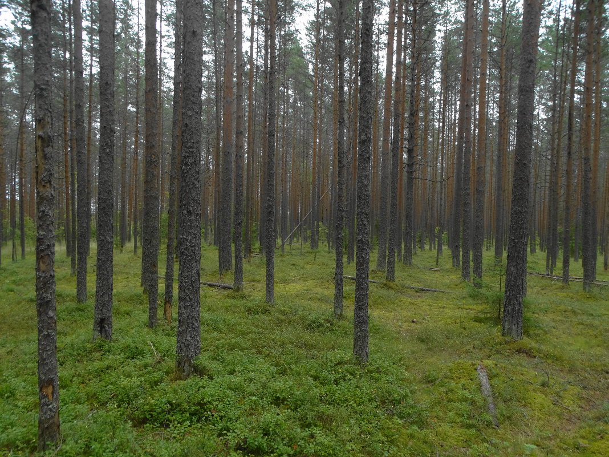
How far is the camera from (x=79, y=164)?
427 inches

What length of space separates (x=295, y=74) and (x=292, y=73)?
65 centimetres

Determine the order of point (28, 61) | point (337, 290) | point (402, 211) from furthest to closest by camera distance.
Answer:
point (402, 211) > point (28, 61) > point (337, 290)

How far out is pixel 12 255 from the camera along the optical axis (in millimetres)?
21812

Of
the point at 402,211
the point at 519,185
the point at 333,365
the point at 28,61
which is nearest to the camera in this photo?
the point at 333,365

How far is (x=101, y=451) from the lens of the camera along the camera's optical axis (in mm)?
3723

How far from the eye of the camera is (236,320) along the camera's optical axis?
923 centimetres

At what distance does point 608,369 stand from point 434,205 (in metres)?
42.8

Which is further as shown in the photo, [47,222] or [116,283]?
[116,283]

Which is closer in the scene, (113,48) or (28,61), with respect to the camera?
(113,48)

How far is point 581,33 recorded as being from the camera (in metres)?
15.7

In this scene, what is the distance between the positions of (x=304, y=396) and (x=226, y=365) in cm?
180

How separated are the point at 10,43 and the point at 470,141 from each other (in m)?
25.1

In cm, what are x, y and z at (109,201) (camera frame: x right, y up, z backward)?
(-437, 60, -750)

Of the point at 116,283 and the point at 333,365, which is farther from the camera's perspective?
the point at 116,283

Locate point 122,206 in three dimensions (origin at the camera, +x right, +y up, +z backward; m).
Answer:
(-14.83, 1.81, -27.30)

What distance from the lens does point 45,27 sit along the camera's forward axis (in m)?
3.66

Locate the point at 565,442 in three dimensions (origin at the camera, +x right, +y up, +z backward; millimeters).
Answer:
(3488, -2853, -4473)

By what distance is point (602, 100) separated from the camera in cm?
2319

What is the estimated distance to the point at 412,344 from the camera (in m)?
8.29

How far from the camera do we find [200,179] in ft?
19.5

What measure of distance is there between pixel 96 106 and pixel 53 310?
75.8 feet

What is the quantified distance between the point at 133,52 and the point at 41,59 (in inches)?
1024
